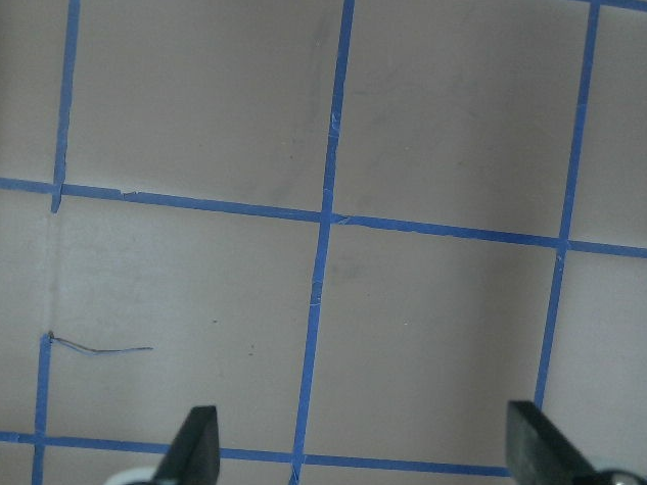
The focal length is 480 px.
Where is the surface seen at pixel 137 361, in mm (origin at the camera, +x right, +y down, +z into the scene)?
(-177, 114, 453)

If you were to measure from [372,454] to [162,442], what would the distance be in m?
0.208

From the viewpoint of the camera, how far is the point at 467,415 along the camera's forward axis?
0.482 meters

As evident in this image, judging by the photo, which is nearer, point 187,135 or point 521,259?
point 187,135

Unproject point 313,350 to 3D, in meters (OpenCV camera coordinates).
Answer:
(-0.010, 0.106, 0.465)

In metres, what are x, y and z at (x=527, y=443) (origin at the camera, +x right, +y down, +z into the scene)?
(0.056, 0.055, 0.129)

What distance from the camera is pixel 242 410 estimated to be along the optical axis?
18.28 inches

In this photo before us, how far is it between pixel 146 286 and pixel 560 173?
0.416 m

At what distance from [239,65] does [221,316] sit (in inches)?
9.25

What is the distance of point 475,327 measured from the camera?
47.5 cm

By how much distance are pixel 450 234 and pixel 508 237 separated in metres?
0.059

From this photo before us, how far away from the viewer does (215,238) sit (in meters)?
0.449

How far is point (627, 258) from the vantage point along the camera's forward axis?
1.579ft

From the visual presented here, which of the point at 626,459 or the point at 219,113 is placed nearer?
the point at 219,113

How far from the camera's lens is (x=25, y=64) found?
16.70 inches

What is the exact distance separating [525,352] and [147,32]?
0.476m

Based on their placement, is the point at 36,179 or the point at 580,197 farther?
the point at 580,197

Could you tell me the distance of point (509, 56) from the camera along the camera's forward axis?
456 millimetres

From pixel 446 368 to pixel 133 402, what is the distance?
1.008ft

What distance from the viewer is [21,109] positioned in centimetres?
42.7

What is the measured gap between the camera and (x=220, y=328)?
456mm
